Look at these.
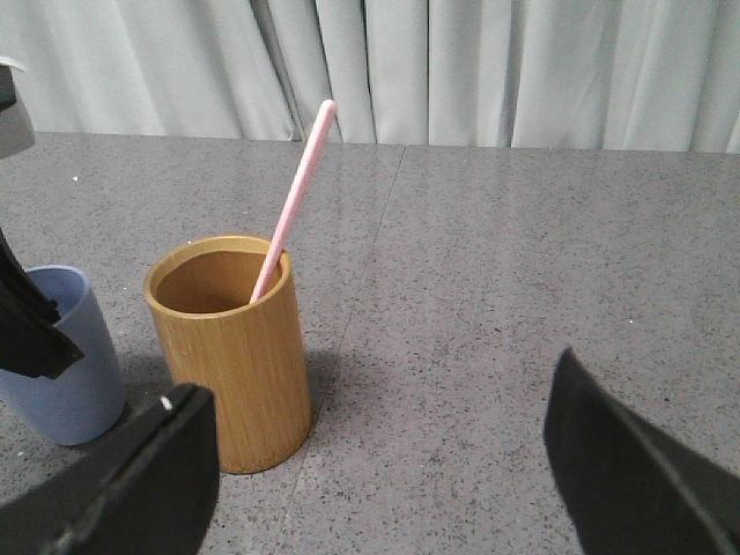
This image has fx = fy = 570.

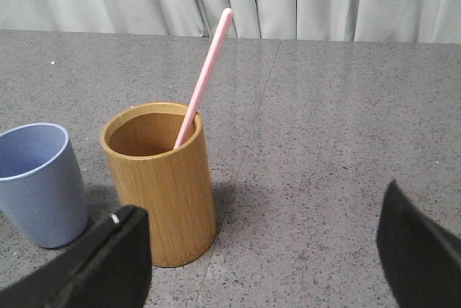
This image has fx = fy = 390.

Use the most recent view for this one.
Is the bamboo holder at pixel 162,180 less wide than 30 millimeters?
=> No.
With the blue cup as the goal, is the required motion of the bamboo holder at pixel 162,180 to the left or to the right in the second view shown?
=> Left.
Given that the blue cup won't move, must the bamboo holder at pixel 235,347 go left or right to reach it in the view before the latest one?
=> Left.
